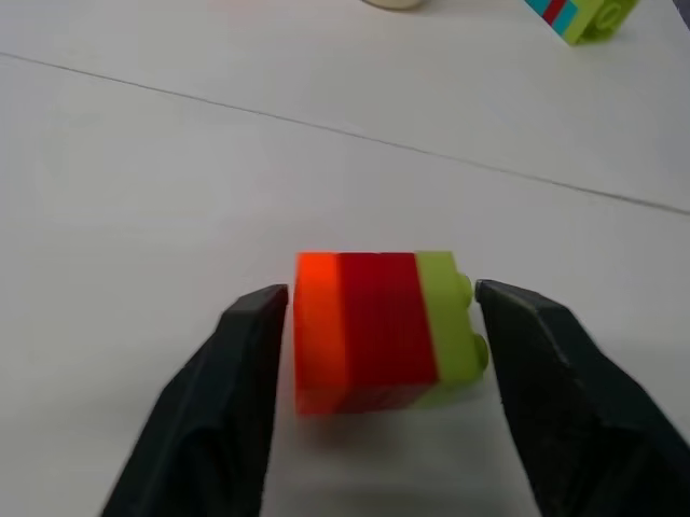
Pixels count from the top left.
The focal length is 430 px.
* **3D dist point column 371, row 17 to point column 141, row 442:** 0.256 m
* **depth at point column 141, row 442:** 0.060 m
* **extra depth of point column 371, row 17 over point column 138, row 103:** 0.072 m
